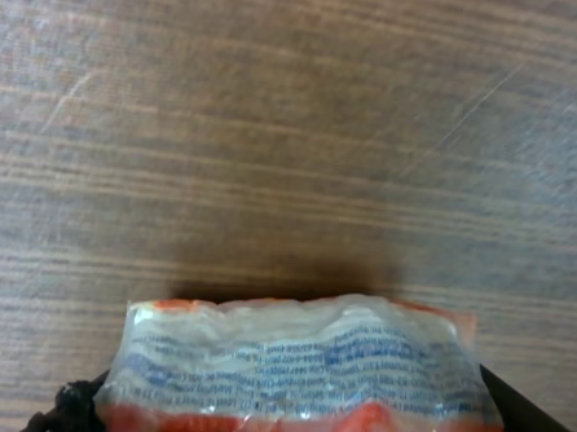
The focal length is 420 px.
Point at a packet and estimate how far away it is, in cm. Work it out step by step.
Pixel: (330, 379)
Opposite edges: (108, 378), (480, 378)
Apparent size = 480 − 108 = 372 px
Physical size ≈ 6.7 cm
Depth = focal length × physical size ÷ apparent size = 420 × 6.7 ÷ 372 = 7.6 cm
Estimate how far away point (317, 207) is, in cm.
9.7
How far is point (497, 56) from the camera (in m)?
0.090
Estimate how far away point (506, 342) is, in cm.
11.7
